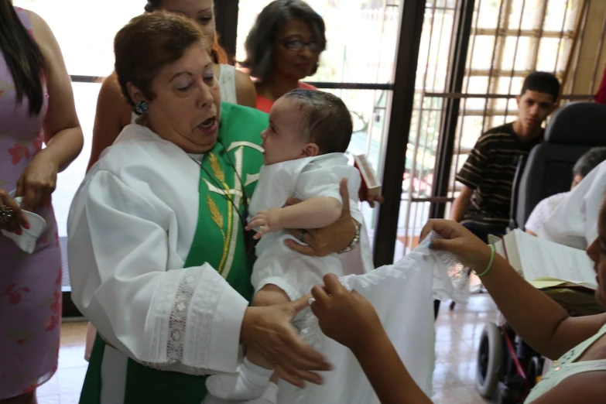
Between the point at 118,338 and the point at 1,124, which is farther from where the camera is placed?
the point at 1,124

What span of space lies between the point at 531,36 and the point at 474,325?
1600 millimetres

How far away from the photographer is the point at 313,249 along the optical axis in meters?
1.32

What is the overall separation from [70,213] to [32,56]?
55 centimetres

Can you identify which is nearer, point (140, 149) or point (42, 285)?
point (140, 149)

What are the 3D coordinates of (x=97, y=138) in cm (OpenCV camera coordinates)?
(-58, -18, 181)

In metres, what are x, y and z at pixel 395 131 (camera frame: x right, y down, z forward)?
(0.50, -0.38, 3.44)

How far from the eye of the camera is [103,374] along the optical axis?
1313mm

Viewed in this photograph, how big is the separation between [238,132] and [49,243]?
0.62 metres

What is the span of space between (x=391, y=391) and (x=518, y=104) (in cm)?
260

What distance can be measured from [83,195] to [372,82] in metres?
2.42

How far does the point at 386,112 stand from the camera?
3.44m

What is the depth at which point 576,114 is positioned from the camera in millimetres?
2885

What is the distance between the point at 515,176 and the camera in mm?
3025

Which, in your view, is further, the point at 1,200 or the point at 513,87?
the point at 513,87

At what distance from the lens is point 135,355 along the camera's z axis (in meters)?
1.09

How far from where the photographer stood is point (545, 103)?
3180 millimetres

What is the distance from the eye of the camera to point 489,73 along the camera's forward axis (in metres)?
3.48

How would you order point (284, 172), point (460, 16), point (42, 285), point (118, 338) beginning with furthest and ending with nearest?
point (460, 16), point (42, 285), point (284, 172), point (118, 338)

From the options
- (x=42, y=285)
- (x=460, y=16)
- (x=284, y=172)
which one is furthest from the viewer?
(x=460, y=16)

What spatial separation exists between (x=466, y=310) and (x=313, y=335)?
102 inches

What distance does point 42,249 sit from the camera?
163 cm

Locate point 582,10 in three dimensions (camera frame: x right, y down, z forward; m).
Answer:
(1.50, -1.03, 3.43)
